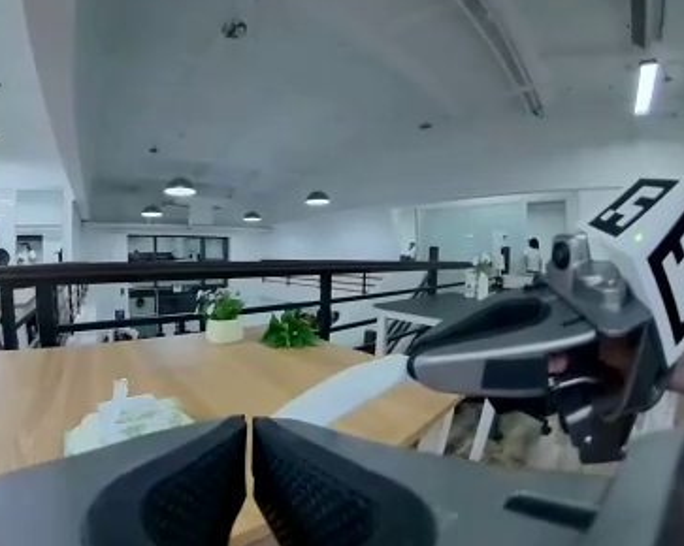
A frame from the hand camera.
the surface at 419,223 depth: 6.6 meters.
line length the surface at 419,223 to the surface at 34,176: 7.8 meters.
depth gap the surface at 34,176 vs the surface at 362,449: 2.8 meters.
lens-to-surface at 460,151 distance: 5.3 meters.
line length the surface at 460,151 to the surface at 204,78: 4.6 meters.
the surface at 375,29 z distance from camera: 2.8 meters.
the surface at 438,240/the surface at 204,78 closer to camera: The surface at 204,78.
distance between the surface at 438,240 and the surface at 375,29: 4.4 meters.
